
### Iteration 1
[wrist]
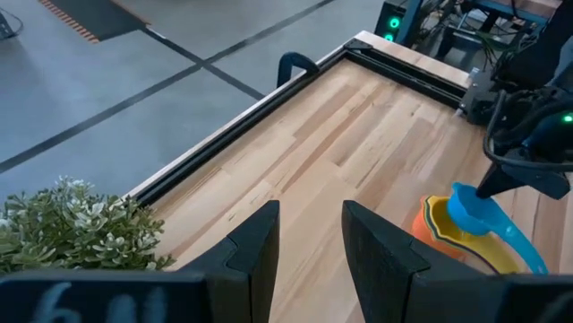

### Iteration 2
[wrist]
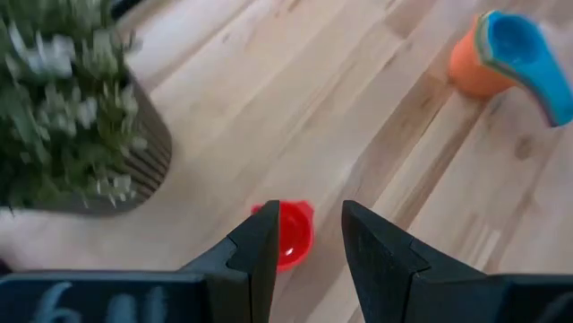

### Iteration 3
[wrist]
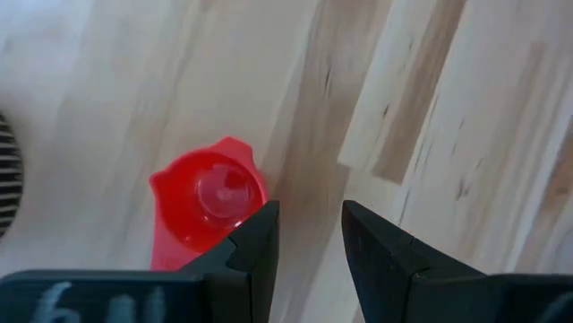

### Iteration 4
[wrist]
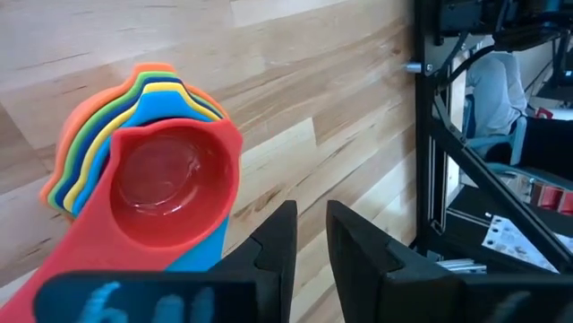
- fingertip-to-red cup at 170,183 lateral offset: Left by 6.9 cm
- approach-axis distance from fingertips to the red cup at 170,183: 3.6 cm
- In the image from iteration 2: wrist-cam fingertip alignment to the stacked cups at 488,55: Right by 20.2 cm, up by 6.0 cm
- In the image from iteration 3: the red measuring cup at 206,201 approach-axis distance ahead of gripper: 6.6 cm
